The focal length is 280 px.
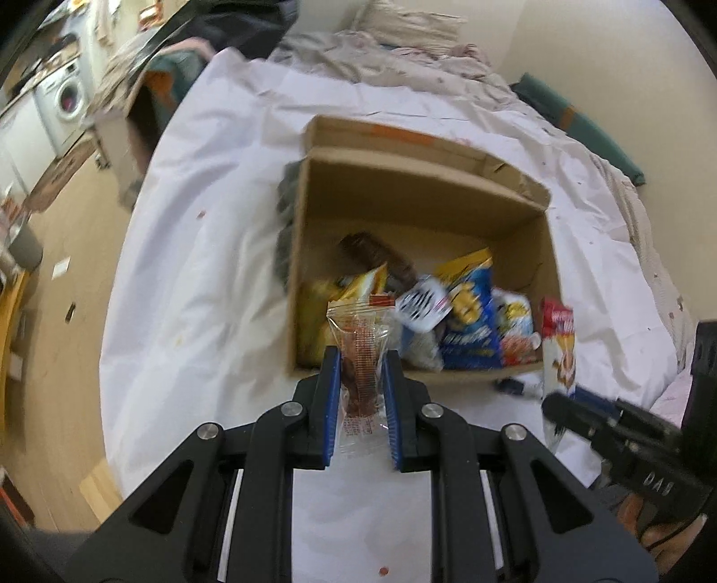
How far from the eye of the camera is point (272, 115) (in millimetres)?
432

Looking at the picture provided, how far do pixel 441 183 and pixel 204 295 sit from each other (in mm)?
283

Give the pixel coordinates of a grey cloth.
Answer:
(287, 224)

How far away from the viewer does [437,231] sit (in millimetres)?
347

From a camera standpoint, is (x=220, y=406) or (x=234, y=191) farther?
(x=234, y=191)

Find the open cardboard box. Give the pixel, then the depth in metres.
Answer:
(403, 202), 0.288 metres

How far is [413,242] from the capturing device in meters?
0.335

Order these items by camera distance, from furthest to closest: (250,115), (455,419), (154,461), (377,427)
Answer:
(250,115) → (154,461) → (377,427) → (455,419)

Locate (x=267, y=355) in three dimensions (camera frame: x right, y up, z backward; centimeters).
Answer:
(-9.5, -7.0, -26.6)

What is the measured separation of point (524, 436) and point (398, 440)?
3.7cm

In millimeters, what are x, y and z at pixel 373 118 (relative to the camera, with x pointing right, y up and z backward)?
(29, 382, -542)

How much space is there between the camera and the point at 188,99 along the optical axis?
12.37 inches

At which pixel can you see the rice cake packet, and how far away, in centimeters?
(558,350), 13.4 centimeters

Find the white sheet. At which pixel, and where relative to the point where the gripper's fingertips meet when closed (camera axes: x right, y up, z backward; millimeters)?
(202, 269), offset (-190, 56, -164)

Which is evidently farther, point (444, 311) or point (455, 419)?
point (444, 311)

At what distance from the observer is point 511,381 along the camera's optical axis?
0.290 meters

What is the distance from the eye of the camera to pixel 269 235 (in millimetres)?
338

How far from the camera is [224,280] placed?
29.5cm

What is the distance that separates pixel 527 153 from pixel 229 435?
33.81 inches

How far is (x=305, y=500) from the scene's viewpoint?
0.649ft

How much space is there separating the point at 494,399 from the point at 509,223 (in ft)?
0.722

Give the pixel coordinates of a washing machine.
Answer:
(67, 99)
